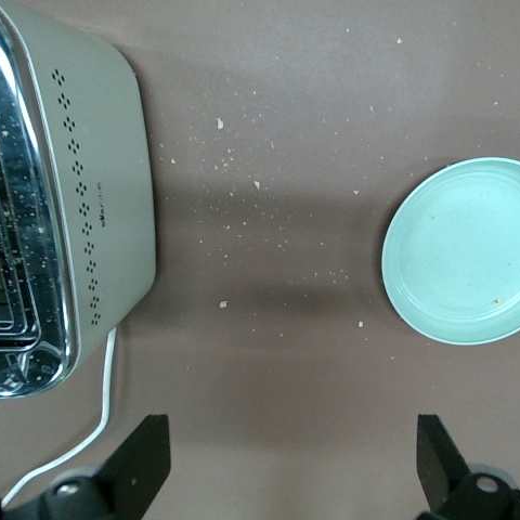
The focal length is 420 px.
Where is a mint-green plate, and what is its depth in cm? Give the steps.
Position in the image: (480, 246)
Edges: (478, 158), (478, 343)
Apparent size = 343 - 158 = 185 px
Physical size ≈ 20.1 cm
Depth = focal length · physical size / apparent size = 420 · 20.1 / 185 = 45.6 cm
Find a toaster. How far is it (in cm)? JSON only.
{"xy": [63, 255], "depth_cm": 25.1}
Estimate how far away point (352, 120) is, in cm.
40.0
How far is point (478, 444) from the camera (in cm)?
53.0
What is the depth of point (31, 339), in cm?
26.1
